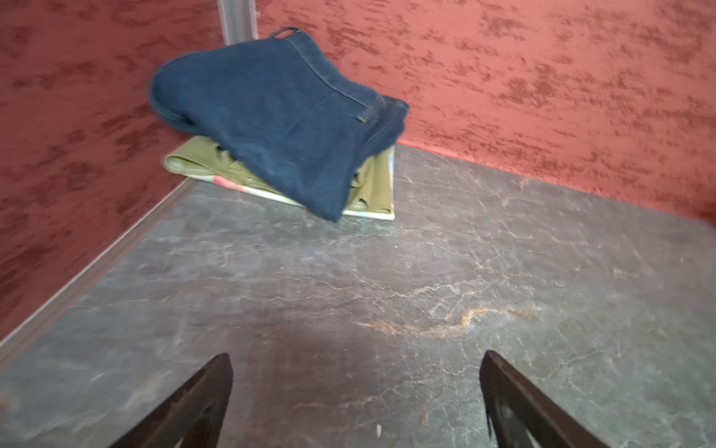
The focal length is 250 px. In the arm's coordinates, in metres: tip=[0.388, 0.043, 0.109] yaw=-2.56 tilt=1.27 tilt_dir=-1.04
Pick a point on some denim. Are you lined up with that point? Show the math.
Denim: pixel (262, 95)
Going straight down, the gripper lands at: (327, 423)
Gap right in the picture ≈ -0.096 m
Gap up in the picture ≈ 0.254 m
Picture right, in the arm's axes = (cos(yaw), sin(yaw)) = (cos(-2.56), sin(-2.56)) = (-0.836, -0.549)
Picture up, in the arm's axes = (-sin(yaw), cos(yaw)) = (0.549, -0.836)
Move = gap right · picture right + gap up · picture up = -0.096 · (-0.836, -0.549) + 0.254 · (0.549, -0.836) = (0.220, -0.160) m
Target = tip + move = (0.388, 0.043) + (0.220, -0.160) = (0.608, -0.117) m
Length of the move = √(0.220² + (-0.160)²) = 0.272 m
Lined up (within 0.02 m)? 0.272 ≥ 0.02, so no
